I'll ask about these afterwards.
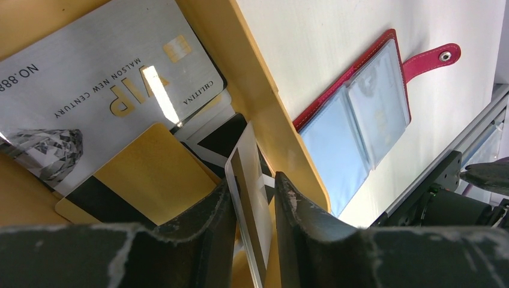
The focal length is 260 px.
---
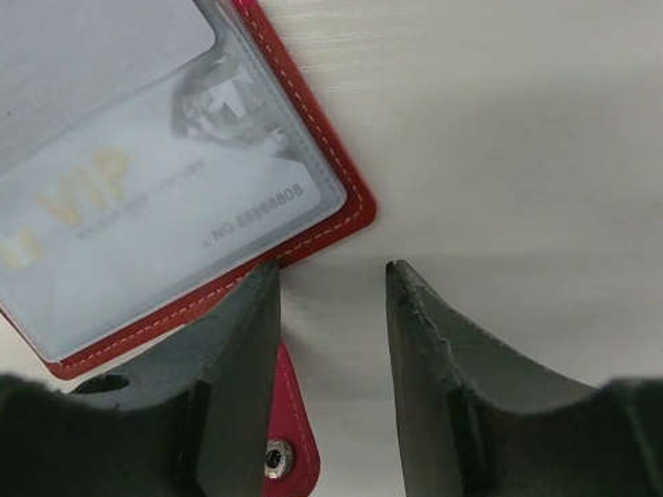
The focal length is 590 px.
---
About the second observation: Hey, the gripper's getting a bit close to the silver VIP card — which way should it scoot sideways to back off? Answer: right
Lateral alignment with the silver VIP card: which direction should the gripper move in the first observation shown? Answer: left
